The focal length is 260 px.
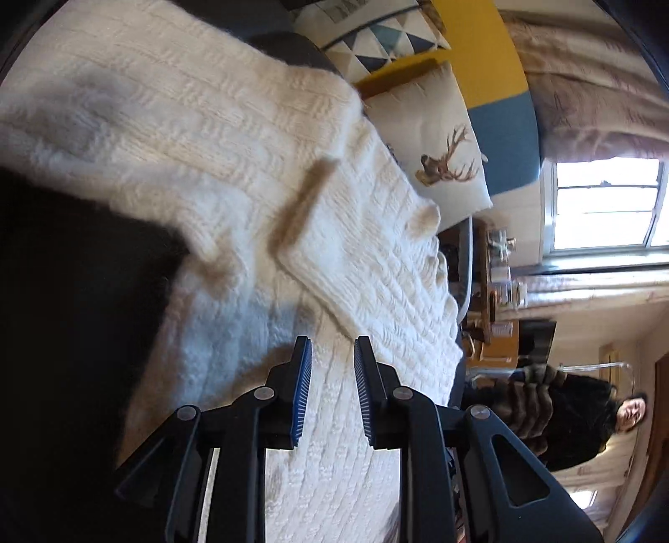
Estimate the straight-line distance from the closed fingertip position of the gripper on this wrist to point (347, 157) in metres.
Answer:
0.117

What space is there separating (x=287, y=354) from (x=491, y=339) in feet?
4.452

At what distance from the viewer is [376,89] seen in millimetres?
497

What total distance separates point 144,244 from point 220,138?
5.3cm

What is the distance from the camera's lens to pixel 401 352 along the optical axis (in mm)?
196

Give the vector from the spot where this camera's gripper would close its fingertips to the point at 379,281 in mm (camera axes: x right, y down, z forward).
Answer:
(32, -33, 38)

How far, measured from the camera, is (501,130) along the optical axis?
0.545 m

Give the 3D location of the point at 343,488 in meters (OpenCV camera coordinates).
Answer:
(0.009, 0.150, 0.139)

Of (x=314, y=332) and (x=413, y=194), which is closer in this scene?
(x=314, y=332)

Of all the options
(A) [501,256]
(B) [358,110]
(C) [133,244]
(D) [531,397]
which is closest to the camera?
(C) [133,244]

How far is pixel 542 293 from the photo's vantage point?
3.678 feet

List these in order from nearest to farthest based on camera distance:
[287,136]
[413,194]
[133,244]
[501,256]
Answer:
[133,244], [287,136], [413,194], [501,256]

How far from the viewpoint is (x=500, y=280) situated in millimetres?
1086

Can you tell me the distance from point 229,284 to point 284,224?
4.4 cm

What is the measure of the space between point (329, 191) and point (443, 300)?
27.8 cm

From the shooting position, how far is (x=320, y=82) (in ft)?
0.372

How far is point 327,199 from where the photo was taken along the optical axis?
12.5 cm

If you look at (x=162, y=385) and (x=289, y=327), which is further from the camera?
(x=289, y=327)

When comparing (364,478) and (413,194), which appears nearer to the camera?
(364,478)

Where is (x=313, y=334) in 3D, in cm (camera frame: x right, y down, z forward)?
(-0.8, 2.8, 12.8)

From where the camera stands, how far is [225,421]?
63 mm

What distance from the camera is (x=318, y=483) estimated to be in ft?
0.393

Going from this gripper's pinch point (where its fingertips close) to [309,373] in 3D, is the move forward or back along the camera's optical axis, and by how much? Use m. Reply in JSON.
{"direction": "back", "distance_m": 0.026}

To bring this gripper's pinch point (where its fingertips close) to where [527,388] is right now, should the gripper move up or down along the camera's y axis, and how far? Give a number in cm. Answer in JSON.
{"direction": "down", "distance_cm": 41.7}

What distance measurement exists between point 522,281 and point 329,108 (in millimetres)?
1553

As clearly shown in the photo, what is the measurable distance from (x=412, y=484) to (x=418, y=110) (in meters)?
0.645

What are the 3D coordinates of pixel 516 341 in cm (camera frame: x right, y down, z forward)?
(143.6, 48.7, 157.4)
